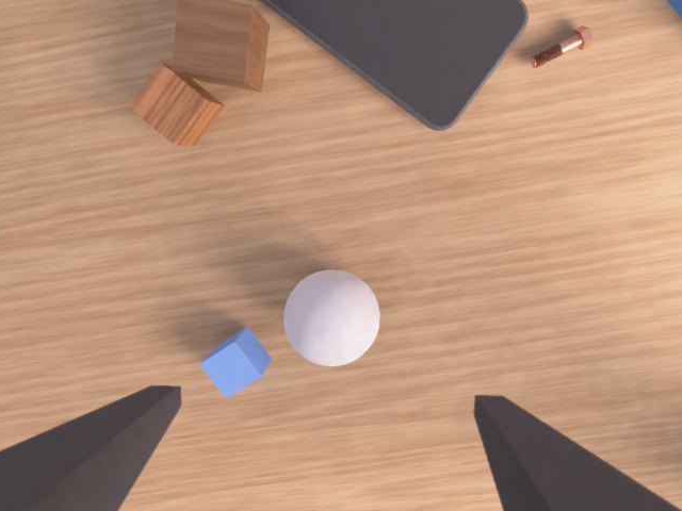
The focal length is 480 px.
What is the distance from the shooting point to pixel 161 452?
0.300 m

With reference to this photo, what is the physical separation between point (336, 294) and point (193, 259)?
94 millimetres

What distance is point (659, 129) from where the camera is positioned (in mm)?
237

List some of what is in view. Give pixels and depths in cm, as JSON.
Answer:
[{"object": "block", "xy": [236, 362], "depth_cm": 25.8}, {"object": "cube", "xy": [177, 106], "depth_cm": 23.0}, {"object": "ball", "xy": [331, 317], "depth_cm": 22.3}, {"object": "bolt", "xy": [564, 47], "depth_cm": 22.7}]

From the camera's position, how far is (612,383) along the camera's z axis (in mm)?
266

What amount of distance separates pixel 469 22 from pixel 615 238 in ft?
0.448

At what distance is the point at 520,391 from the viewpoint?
0.272m

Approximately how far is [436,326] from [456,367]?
28 mm

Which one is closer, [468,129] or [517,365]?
[468,129]

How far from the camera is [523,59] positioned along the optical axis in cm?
23.6

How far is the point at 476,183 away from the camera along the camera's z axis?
25.1 cm

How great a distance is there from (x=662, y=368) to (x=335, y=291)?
0.640ft

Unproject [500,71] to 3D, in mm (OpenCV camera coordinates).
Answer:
(81, -93, 239)

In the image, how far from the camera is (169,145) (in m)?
0.261

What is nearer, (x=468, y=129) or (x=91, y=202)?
(x=468, y=129)

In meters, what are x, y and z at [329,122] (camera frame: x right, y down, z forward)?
(-0.005, -0.069, 0.251)

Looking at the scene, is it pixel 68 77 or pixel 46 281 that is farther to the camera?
pixel 46 281

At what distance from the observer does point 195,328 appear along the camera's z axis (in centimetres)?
28.1
